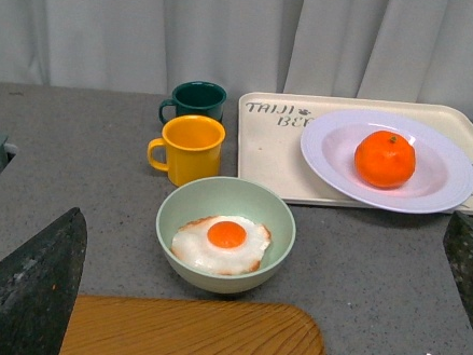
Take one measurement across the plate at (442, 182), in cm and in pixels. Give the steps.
True size ~ 22.4 cm
Edges: (304, 131), (471, 191)
Size in the image = sqrt((471 - 304)**2 + (191 - 131)**2) = 177 px
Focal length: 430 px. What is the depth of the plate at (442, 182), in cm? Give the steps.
Distance = focal length * true size / size in the image = 430 * 22.4 / 177 = 54.4 cm
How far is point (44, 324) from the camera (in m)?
0.080
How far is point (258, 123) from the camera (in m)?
0.672
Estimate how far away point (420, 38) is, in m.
0.656
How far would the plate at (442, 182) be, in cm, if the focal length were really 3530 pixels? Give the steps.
Distance = focal length * true size / size in the image = 3530 * 22.4 / 177 = 446.7 cm
